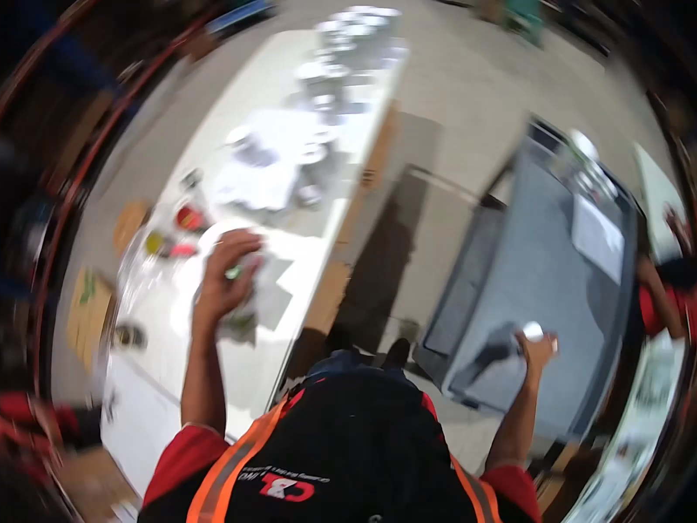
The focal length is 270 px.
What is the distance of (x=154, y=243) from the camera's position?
0.77 metres

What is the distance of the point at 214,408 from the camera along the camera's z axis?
34.8cm

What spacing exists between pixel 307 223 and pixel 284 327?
0.30 meters

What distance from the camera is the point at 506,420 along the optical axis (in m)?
0.41

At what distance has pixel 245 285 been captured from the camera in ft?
1.20

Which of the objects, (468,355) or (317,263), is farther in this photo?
(317,263)

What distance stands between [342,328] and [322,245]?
0.91 meters

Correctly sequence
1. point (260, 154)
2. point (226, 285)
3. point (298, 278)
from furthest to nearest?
1. point (298, 278)
2. point (260, 154)
3. point (226, 285)

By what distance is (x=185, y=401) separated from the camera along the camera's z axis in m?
0.33

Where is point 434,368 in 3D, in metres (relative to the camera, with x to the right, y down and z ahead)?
(0.287, 0.349, 0.799)

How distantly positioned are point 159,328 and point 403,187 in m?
1.46

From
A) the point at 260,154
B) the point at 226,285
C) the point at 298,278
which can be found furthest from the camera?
the point at 298,278

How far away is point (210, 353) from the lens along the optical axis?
353 mm

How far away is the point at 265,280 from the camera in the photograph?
2.453 ft

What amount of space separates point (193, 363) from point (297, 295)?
1.364 ft

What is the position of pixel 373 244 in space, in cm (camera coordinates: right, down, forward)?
(14.7, -10.1, 156.3)

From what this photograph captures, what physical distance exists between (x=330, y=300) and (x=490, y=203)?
0.97 m

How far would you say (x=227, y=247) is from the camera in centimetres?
34.7

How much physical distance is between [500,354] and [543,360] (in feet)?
0.51

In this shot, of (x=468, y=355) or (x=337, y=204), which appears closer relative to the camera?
(x=468, y=355)

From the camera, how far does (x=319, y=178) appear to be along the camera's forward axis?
28.91 inches

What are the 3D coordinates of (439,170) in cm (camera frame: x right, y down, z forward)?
(55.2, -53.8, 148.2)

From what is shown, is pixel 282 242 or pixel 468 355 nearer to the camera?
pixel 468 355
